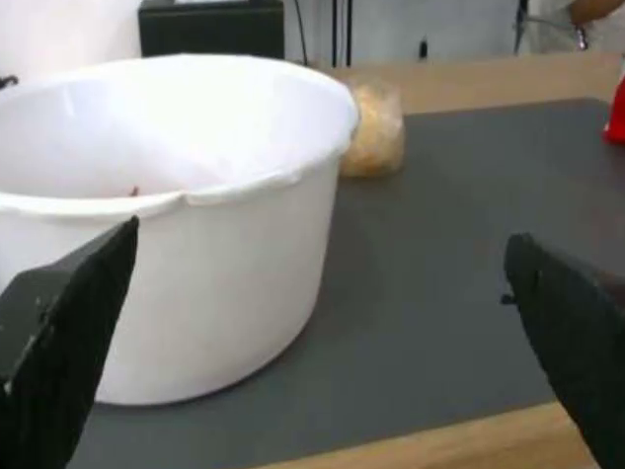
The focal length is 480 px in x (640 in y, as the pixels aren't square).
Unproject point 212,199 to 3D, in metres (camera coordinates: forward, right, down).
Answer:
(0.184, -0.039, -0.010)

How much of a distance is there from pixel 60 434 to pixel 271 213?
12.8cm

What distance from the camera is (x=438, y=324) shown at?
0.948 ft

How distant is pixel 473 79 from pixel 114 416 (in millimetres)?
669

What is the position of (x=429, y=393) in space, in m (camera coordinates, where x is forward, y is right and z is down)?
(0.247, 0.060, 0.061)

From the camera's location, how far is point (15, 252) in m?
0.19

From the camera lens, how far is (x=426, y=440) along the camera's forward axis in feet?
0.75

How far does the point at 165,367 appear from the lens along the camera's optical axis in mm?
219

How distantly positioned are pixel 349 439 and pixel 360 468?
1.2 cm

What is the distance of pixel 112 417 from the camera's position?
0.744ft

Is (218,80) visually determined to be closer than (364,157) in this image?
Yes

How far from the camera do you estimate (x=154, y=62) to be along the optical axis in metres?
0.36

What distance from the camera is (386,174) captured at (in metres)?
0.45

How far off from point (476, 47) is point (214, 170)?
128.01 inches

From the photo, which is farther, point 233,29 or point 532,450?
point 233,29

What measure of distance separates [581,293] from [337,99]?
207 mm

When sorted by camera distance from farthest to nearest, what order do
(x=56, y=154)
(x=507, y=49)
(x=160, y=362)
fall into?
(x=507, y=49), (x=56, y=154), (x=160, y=362)

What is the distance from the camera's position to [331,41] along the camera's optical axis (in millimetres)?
2901

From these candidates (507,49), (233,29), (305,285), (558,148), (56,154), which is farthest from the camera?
(507,49)

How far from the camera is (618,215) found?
0.40 meters

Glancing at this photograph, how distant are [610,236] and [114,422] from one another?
0.36 meters

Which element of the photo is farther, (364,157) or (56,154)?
(364,157)

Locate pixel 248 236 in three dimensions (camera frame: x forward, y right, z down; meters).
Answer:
(0.204, -0.028, 0.001)
